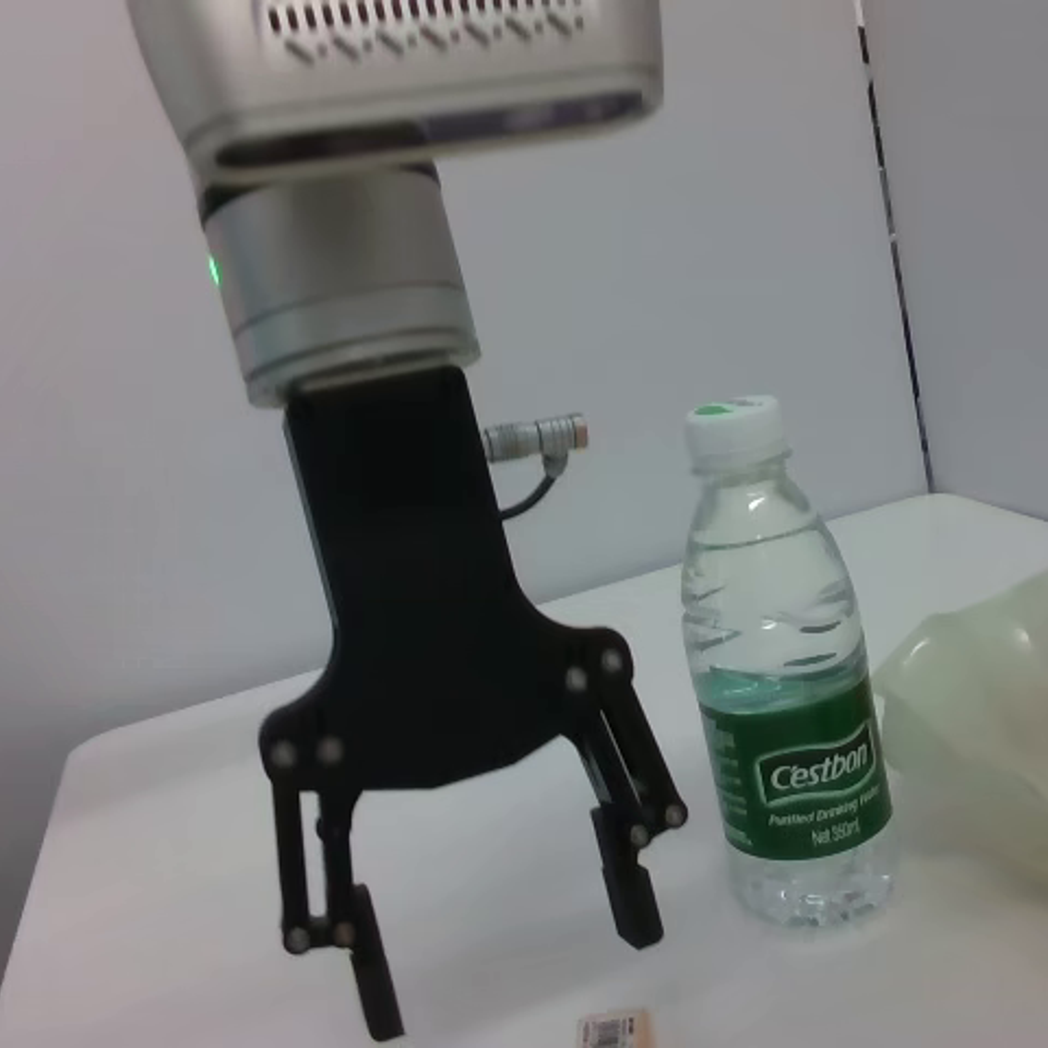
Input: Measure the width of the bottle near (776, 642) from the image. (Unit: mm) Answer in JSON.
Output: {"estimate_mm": 58}
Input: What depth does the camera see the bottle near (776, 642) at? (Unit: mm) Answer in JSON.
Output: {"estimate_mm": 427}
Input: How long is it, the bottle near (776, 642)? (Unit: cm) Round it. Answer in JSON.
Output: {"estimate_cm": 18}
